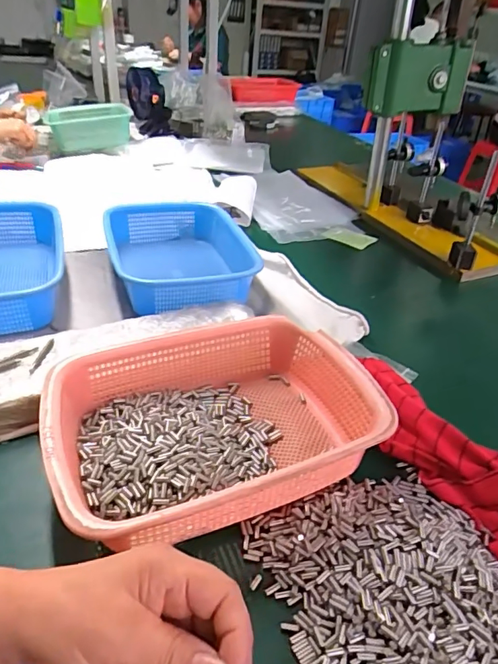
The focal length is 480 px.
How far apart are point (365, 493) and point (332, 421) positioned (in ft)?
0.292

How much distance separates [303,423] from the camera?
0.514 metres

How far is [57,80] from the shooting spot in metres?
1.612

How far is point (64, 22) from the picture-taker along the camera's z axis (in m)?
1.567

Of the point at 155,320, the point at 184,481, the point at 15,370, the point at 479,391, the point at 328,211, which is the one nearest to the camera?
the point at 184,481

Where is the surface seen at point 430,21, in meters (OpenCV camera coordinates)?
(0.361, -0.618, 0.960)

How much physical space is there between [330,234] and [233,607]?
0.804m

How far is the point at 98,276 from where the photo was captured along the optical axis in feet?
2.524

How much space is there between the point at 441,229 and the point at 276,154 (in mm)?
882

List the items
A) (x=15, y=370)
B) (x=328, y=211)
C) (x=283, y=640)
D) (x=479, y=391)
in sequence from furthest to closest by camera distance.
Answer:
(x=328, y=211)
(x=479, y=391)
(x=15, y=370)
(x=283, y=640)

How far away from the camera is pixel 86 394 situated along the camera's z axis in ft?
1.608

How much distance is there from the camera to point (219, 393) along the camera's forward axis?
544mm

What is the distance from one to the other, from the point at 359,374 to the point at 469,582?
0.194 meters

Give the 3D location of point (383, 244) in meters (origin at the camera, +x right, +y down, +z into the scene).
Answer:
(0.267, -0.173, 0.956)

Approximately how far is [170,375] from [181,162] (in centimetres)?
91.1

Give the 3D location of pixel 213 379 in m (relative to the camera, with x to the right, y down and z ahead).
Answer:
(-0.041, 0.055, 0.560)

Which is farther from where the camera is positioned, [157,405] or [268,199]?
[268,199]

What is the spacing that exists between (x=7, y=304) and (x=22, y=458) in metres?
0.208

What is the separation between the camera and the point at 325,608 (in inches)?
14.18

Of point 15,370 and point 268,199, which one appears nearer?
point 15,370

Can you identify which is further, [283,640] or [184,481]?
[184,481]

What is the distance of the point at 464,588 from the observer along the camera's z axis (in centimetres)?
36.7

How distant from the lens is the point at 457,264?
82.8 centimetres
